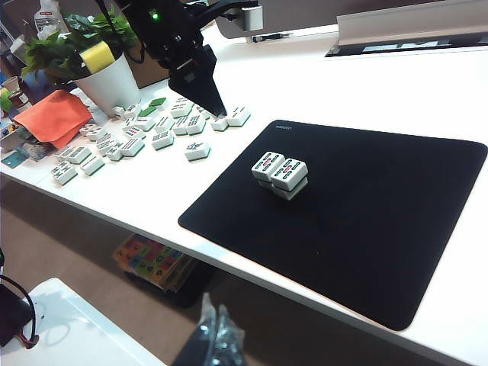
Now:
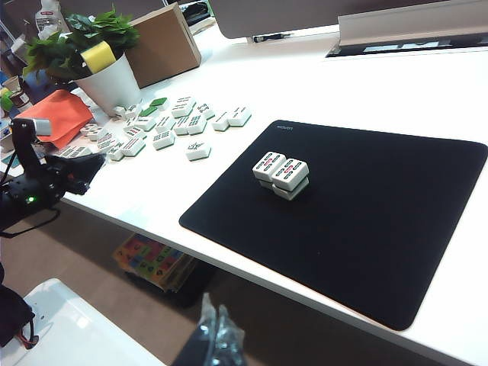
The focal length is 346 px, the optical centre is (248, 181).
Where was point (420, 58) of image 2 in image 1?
[420, 57]
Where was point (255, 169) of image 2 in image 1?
[253, 169]
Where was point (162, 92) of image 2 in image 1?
[161, 92]
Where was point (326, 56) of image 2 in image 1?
[325, 55]
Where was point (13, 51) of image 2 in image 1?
[12, 51]
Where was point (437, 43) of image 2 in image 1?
[436, 43]
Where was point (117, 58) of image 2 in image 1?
[116, 58]
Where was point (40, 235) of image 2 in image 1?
[39, 235]
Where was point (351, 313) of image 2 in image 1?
[349, 312]
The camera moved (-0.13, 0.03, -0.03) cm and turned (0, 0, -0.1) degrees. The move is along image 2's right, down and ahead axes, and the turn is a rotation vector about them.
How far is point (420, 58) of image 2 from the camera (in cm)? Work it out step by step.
In image 1: (420, 57)
Lens distortion: small
Corrected for the turn = (420, 57) rotated by (0, 0, 0.1) degrees = (420, 57)
Shift in y = 57 − 58 = -1 px, too small to triangulate
Depth by eye ≈ 67.3 cm
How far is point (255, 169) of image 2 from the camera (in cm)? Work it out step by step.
In image 1: (253, 169)
Lens distortion: small
Corrected for the turn = (253, 169) rotated by (0, 0, 0.1) degrees = (253, 169)
Shift in x = 253 − 255 = -2 px, too small to triangulate
Depth by eye ≈ 52.0 cm
